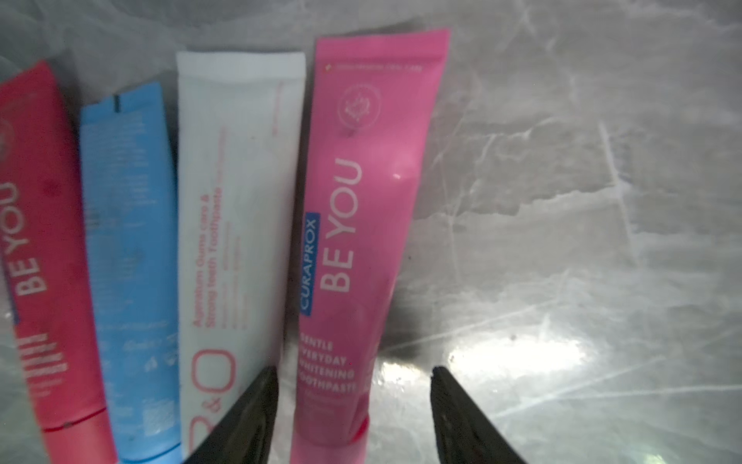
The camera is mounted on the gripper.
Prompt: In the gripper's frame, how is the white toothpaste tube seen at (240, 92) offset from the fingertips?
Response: left: 0.041 m; up: 0.088 m; forward: 0.037 m

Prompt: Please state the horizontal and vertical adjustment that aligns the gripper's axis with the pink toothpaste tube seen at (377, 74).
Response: right: 0.005 m; up: 0.093 m

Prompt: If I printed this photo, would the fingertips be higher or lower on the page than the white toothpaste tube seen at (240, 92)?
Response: lower

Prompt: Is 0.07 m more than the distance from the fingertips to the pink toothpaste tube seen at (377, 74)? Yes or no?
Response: no

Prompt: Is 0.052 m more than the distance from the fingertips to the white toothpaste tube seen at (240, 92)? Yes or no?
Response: no

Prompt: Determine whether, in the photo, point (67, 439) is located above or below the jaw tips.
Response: below

